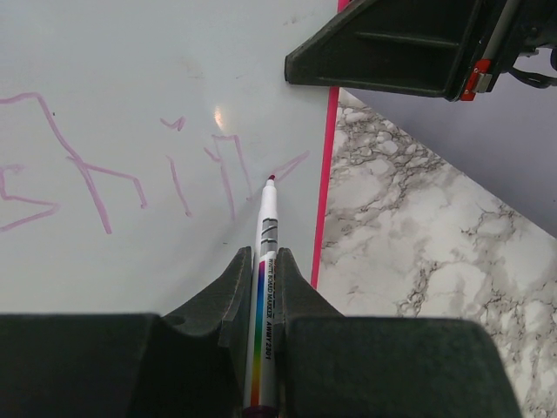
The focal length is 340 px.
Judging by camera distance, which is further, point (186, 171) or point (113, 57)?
point (186, 171)

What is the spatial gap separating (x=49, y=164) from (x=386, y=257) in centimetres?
32.7

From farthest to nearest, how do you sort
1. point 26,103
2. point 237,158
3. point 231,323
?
point 237,158, point 26,103, point 231,323

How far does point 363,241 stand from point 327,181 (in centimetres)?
19.1

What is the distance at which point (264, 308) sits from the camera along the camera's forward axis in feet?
0.355

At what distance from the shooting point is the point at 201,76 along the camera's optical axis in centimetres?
15.5

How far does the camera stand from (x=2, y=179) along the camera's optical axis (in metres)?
0.148

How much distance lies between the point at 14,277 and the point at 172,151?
106 mm

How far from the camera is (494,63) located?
158 millimetres

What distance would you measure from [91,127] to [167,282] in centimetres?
10.5

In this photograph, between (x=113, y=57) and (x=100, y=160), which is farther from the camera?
(x=100, y=160)

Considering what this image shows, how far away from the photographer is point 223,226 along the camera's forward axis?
0.206 meters

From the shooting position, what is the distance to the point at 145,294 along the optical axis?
0.700 ft

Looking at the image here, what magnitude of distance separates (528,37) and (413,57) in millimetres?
57

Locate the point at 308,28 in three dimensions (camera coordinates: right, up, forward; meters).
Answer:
(0.013, 0.088, 0.160)

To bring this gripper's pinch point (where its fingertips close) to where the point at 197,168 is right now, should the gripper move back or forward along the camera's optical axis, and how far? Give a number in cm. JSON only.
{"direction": "forward", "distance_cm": 3.0}

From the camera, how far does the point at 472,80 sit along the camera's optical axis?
16.3cm

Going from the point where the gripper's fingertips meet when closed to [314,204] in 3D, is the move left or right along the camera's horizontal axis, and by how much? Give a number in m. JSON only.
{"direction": "right", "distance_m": 0.028}

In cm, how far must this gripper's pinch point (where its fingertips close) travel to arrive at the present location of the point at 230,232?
6.7

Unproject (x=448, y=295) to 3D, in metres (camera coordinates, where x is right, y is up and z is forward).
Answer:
(0.182, -0.089, 0.369)

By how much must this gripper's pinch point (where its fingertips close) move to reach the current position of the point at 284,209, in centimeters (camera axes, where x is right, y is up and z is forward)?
(0.8, 2.1, 6.5)

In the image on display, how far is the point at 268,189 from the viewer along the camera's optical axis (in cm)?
18.5

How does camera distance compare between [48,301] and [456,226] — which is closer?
[48,301]

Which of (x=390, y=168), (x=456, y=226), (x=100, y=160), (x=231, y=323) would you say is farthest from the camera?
(x=390, y=168)

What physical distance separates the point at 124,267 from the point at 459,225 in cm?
38.3

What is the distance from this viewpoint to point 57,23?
0.415ft

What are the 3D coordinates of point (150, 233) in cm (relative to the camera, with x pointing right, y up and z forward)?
(-7.3, -1.1, 19.1)
